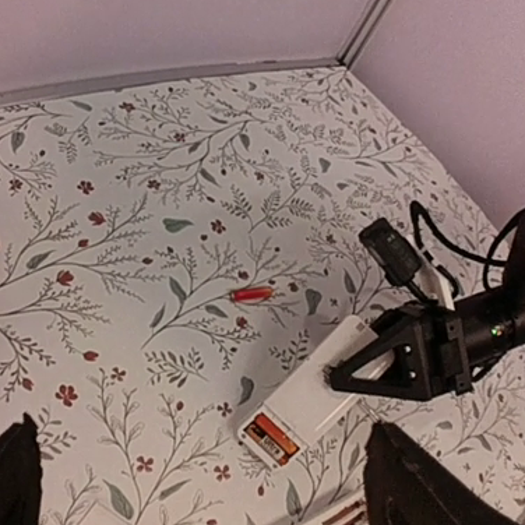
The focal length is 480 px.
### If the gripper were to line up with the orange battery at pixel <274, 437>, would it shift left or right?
right

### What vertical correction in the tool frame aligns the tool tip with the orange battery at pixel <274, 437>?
down by 0.228 m

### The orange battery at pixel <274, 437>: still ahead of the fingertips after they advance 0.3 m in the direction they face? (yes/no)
no

